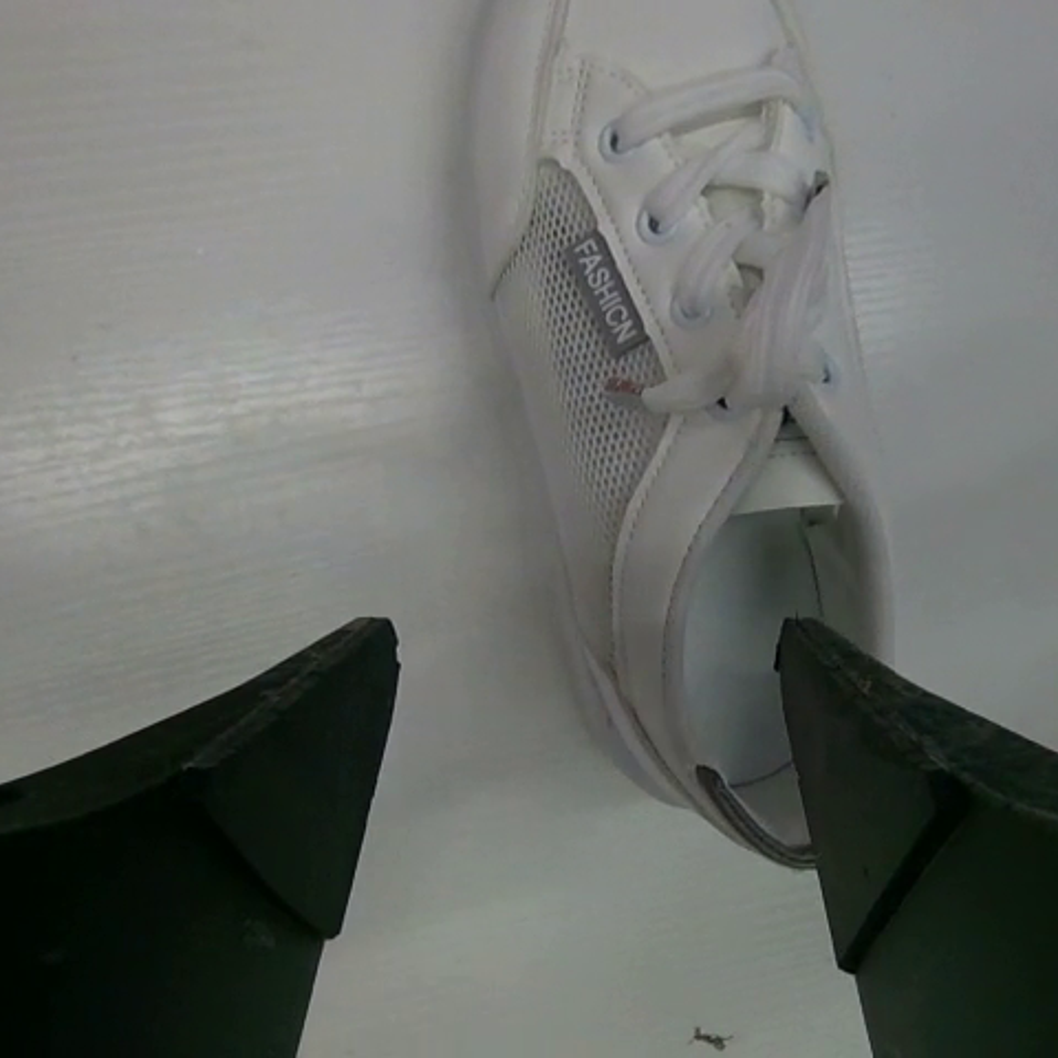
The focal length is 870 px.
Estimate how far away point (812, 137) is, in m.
0.181
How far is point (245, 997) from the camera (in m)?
0.093
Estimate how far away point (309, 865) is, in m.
0.111
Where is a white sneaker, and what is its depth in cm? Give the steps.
Position in the image: (653, 159)
Opposite edges: (538, 449), (865, 400)
Size in pixels = √((865 - 538)² + (449 - 400)²) = 331 px
Real size ≈ 7.4 cm
Depth = focal length · real size / size in pixels = 870 · 7.4 / 331 = 19.5 cm
